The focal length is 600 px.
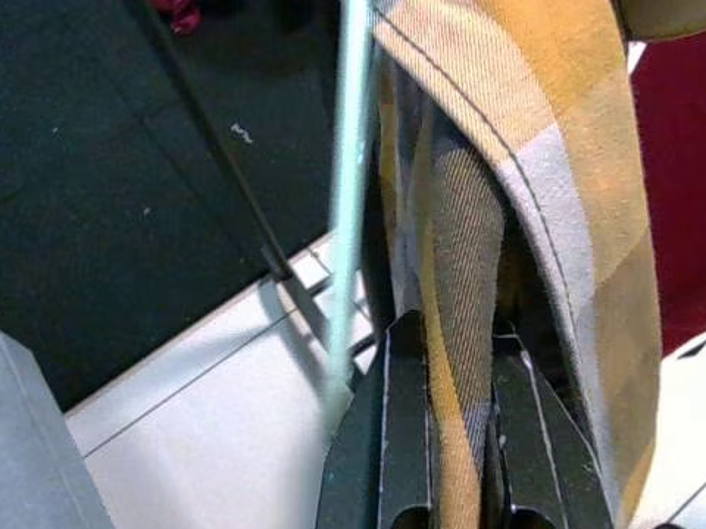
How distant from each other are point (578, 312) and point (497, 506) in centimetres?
3.3

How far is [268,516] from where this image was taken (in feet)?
2.699

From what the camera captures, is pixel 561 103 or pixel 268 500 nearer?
pixel 561 103

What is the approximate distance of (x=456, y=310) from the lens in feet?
0.255

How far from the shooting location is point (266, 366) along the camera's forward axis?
0.940 metres

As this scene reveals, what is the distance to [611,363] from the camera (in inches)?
4.00

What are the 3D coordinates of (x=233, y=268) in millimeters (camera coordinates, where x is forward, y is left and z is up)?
(1044, 202, -6)

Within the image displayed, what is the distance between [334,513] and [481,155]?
0.155ft

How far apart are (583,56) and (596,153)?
1.4 cm

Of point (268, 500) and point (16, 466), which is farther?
point (268, 500)

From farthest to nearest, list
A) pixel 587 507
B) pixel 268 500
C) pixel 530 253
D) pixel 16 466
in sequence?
pixel 268 500 → pixel 16 466 → pixel 530 253 → pixel 587 507

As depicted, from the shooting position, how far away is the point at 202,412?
0.914m

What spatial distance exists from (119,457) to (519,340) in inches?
36.29

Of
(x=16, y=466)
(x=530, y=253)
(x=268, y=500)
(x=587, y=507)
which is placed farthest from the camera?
(x=268, y=500)

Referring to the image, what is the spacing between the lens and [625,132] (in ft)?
0.295

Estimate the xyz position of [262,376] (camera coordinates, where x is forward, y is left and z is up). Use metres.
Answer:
(0.932, 0.136, -0.172)

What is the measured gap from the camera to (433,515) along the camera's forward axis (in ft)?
0.219

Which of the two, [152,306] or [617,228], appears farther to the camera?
[152,306]

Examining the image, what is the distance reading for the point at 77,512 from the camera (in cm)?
53.5

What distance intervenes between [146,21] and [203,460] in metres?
0.600

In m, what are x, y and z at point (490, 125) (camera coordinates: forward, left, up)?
(0.077, -0.018, 0.018)

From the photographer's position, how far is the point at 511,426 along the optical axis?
73 mm

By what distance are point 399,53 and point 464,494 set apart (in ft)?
0.188
